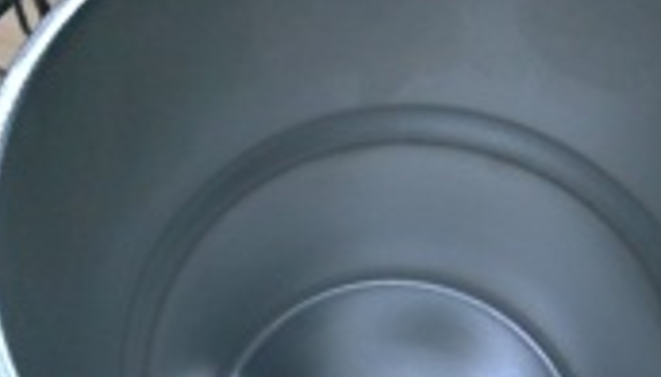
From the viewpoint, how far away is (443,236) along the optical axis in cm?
11.3

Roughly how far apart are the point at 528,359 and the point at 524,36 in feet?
0.159

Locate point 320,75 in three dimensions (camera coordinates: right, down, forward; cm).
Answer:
(-0.1, -1.2, 9.3)

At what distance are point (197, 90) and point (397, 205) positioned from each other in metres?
0.035

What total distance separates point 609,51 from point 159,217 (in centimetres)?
4.9

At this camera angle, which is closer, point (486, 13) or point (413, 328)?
point (486, 13)

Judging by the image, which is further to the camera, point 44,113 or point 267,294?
point 267,294

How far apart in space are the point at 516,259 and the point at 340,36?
3.9 cm

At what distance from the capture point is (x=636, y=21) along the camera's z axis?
0.079 metres

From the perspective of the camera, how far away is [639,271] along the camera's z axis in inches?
3.64

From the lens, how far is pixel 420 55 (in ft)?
0.304

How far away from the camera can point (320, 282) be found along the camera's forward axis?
0.121m

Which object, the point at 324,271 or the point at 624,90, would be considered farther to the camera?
the point at 324,271

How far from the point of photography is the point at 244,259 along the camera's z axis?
106 mm

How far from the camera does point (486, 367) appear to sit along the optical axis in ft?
0.382

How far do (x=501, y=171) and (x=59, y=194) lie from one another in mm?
53

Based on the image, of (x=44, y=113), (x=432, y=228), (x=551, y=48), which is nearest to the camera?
(x=44, y=113)

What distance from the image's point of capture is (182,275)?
97 mm

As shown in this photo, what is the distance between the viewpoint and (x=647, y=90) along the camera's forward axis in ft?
0.270

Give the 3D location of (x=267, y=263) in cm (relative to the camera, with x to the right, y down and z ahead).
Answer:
(-0.8, 1.0, 11.1)

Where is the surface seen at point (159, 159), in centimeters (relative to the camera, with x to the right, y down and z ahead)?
(-1.7, -0.3, 8.5)

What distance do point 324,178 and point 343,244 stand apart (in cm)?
1.5

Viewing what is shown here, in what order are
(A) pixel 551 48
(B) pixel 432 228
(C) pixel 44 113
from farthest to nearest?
(B) pixel 432 228 > (A) pixel 551 48 > (C) pixel 44 113
